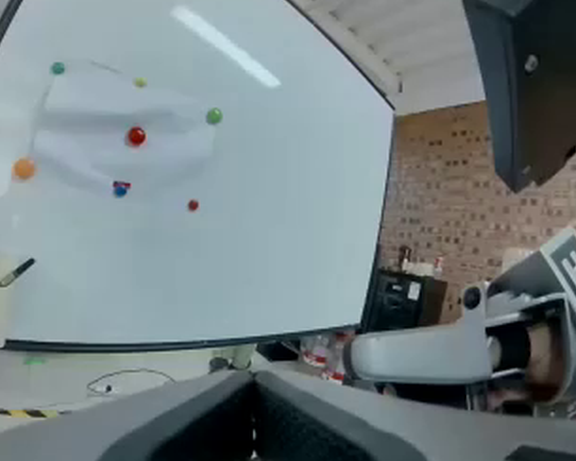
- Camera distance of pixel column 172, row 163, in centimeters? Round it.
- 51 centimeters
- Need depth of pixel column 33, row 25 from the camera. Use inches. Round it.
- 11 inches
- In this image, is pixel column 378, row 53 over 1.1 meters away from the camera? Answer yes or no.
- yes
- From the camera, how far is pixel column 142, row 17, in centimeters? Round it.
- 41 centimeters
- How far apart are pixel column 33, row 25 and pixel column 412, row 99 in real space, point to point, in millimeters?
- 3130 millimeters
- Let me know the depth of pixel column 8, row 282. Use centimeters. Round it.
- 27 centimeters
